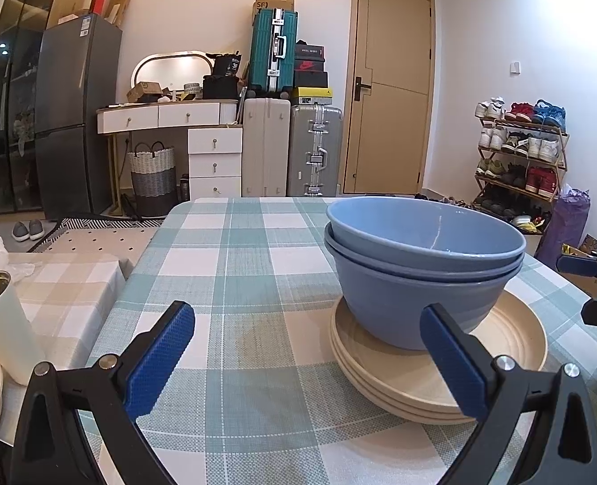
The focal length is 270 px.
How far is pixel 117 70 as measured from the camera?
69.92 inches

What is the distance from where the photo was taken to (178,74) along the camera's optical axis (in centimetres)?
188.0

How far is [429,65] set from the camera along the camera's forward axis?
2.660 meters

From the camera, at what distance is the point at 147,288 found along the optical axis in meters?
0.344

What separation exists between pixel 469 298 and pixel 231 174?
7.149 feet

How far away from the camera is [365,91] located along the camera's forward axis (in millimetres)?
2650

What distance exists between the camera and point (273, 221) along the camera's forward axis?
0.612 meters

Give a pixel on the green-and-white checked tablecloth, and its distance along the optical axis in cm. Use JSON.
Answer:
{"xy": [243, 266], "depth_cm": 43.3}

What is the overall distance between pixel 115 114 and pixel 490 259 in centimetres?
238.2

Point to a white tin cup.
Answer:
(2, 324)

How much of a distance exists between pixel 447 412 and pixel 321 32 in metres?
3.111

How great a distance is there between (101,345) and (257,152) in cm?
208.3

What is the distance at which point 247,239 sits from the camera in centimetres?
52.6

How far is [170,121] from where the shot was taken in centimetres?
181.0

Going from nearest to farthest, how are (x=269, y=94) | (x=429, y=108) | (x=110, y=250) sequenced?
(x=110, y=250) < (x=269, y=94) < (x=429, y=108)

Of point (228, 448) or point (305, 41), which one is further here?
point (305, 41)

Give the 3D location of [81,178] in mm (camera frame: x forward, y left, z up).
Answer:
(1655, 1764, 478)

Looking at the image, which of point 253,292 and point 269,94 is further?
point 269,94

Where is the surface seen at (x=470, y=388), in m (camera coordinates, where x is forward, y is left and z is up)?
(0.066, -0.054, -0.048)
